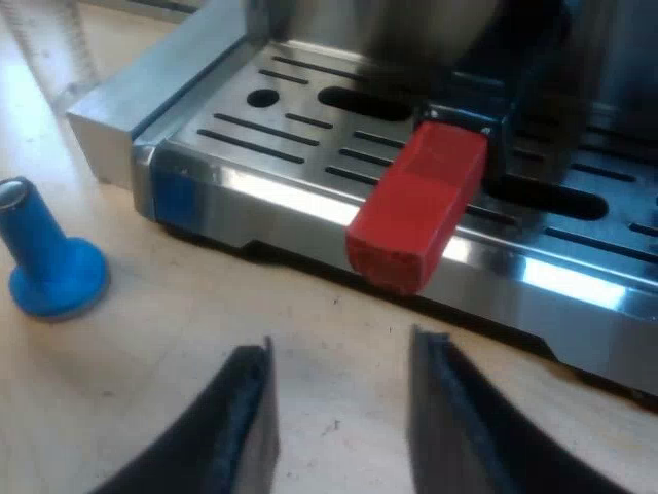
The picture puts the spot at [455, 120] at a depth of 19.5cm.
The blue tamper at [46, 262] appears at a camera distance of 32.1cm.
From the lens, the spot at [381, 360] is about 30.8cm away.
In this image, the depth of the spot at [163, 62] is roughly 41.8cm.
The spot at [508, 180] lies at roughly 30.7cm from the camera.
